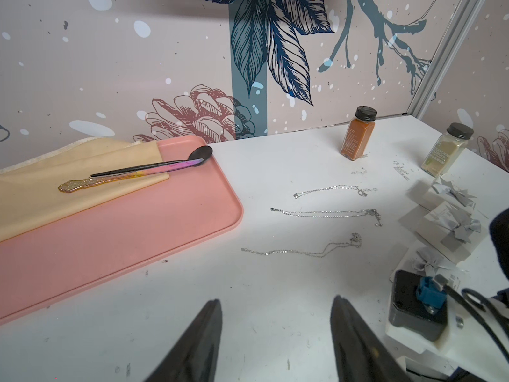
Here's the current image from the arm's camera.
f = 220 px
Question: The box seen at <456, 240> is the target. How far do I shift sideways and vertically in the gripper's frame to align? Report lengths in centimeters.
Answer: The in-plane displacement from the gripper axis to the box seen at <456, 240> amounts to 27 cm right and 12 cm down.

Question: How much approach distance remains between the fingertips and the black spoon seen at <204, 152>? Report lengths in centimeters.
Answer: 35 cm ahead.

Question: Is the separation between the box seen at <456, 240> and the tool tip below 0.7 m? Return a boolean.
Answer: True

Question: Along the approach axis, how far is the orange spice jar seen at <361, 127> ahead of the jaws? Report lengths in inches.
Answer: The orange spice jar seen at <361, 127>: 16 in.

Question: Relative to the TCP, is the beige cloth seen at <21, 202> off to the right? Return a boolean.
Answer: False

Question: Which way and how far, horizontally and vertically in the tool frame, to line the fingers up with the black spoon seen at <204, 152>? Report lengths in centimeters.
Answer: The sideways and vertical offset from the gripper's axis to the black spoon seen at <204, 152> is 14 cm left and 5 cm down.

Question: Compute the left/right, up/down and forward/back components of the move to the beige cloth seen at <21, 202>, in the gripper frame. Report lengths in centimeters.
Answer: The gripper should go 38 cm left, 7 cm down and 21 cm forward.

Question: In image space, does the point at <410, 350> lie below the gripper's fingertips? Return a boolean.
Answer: True.

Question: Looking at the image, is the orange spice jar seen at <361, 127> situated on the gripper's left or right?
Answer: Going by the photo, right.

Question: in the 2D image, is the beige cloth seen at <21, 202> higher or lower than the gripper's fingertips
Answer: In the 2D image, the beige cloth seen at <21, 202> appears higher than the gripper's fingertips.

